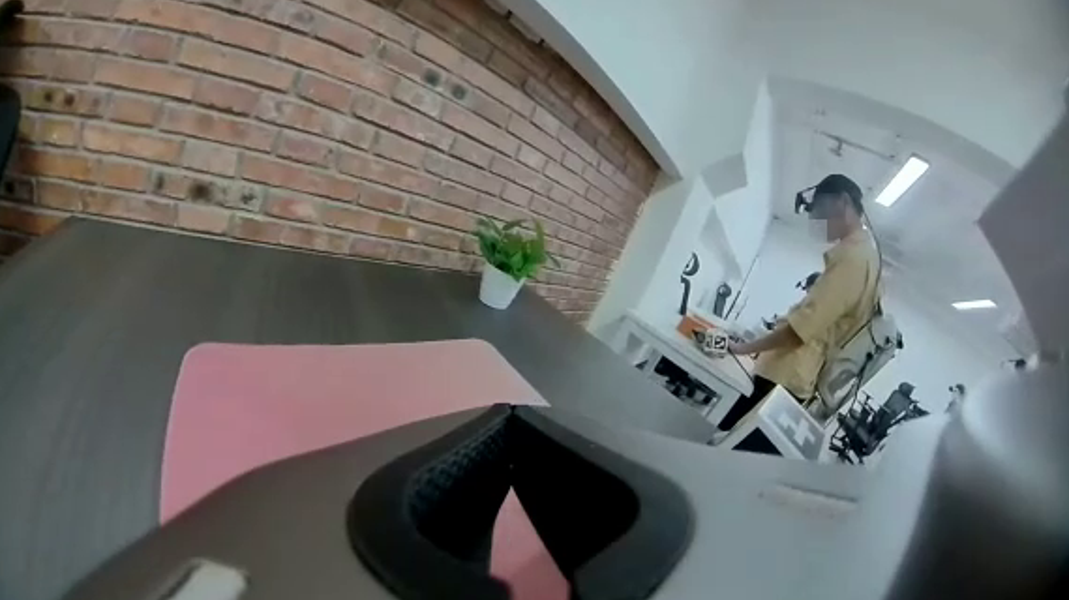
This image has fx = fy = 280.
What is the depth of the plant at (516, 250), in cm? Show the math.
True span: about 14.0 cm
Endpoints: (505, 224), (528, 278)
Apparent span = sqrt((528 - 505)^2 + (278 - 224)^2) = 59 px
Distance from the camera = focal length * true span / apparent span = 280 * 14.0 / 59 = 66.4 cm
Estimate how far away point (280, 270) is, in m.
0.427
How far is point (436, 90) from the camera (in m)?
0.561
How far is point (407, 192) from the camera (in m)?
0.629
